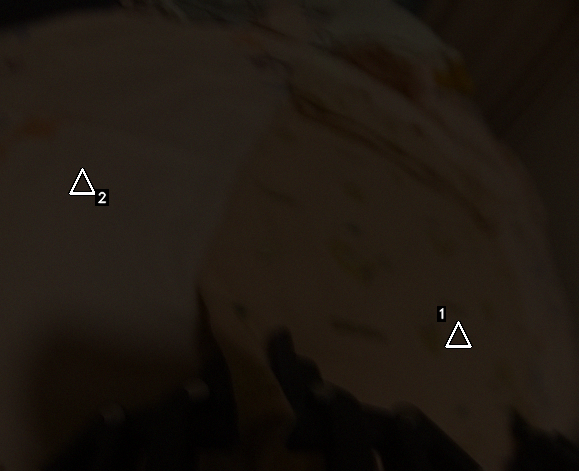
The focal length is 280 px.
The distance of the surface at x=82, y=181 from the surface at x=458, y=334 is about 0.251 metres.
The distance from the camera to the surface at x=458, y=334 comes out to 0.163 metres.
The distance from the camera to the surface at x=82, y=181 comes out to 0.112 metres.
